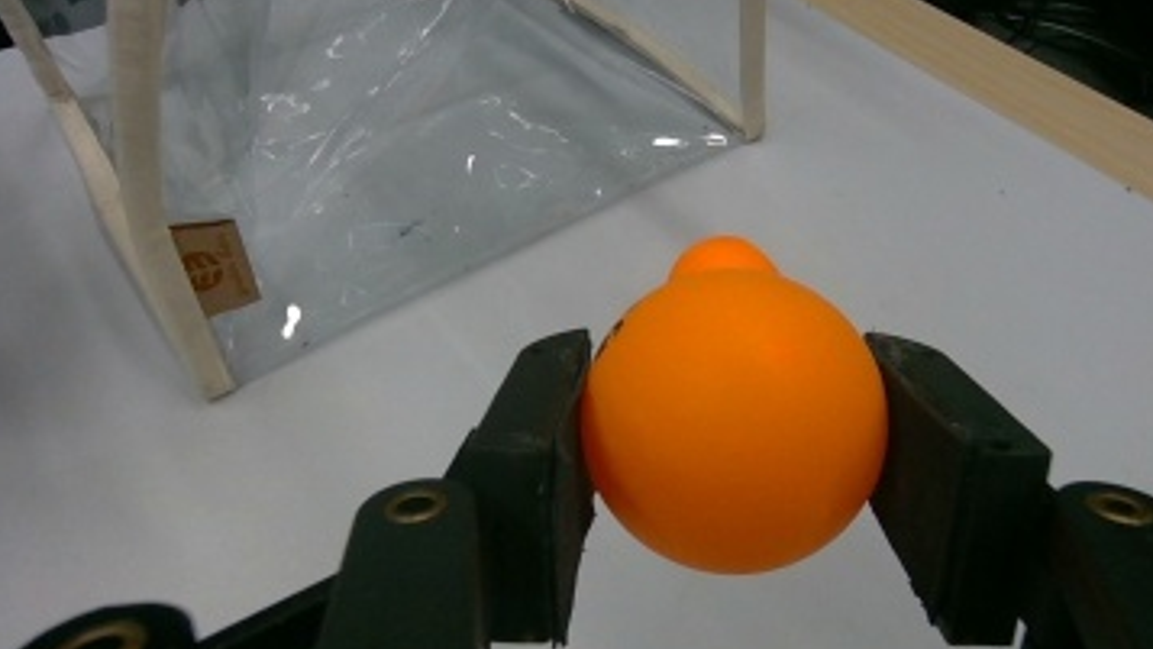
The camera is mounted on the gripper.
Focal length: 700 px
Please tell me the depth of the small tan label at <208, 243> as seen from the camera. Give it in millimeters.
214mm.
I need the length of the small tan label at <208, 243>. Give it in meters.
0.028m.
